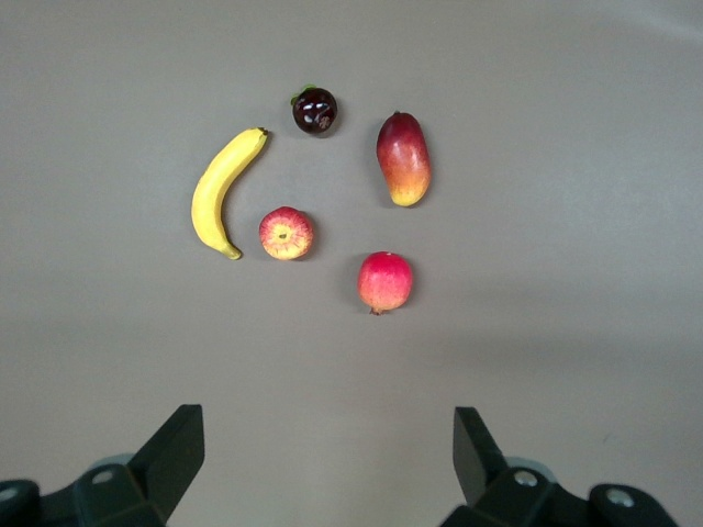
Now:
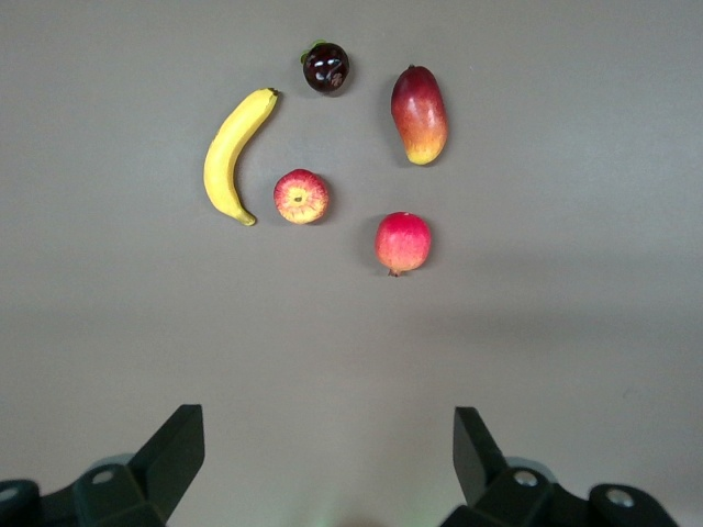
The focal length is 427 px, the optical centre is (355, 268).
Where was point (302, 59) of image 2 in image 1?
[292, 102]
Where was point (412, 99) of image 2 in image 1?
[396, 144]
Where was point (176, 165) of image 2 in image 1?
[165, 198]
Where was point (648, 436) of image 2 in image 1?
[629, 484]
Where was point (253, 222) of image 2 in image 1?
[238, 256]
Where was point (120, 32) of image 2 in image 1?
[118, 70]
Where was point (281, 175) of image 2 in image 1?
[267, 211]
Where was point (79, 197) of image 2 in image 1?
[67, 225]
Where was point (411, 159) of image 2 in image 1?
[395, 201]
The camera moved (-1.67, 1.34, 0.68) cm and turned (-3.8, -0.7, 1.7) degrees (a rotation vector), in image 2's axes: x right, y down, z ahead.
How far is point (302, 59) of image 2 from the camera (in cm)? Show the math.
Match in image 1: (292, 102)
Lens distortion: small
Without the rotation = (292, 102) rotated by (3.8, 0.7, -1.7) degrees = (290, 71)
Disparity in x = 290 - 302 = -12 px
Pixels from centre = 290 - 355 = -65 px
Depth = (focal length * move right - pixels from centre * move ahead) / disparity = (427 * (-1.67) - (-65) * 0.68) / (-12) = (-713.09 - (-44.2)) / (-12) = -668.89 / (-12) = 55.7 cm
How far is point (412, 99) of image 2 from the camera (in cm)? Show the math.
Match in image 1: (396, 144)
Lens distortion: small
Without the rotation = (396, 144) rotated by (3.8, 0.7, -1.7) degrees = (398, 111)
Disparity in x = 398 - 412 = -14 px
Pixels from centre = 398 - 355 = 43 px
Depth = (focal length * move right - pixels from centre * move ahead) / disparity = (427 * (-1.67) - 43 * 0.68) / (-14) = (-713.09 - 29.24) / (-14) = -742.33 / (-14) = 53.0 cm
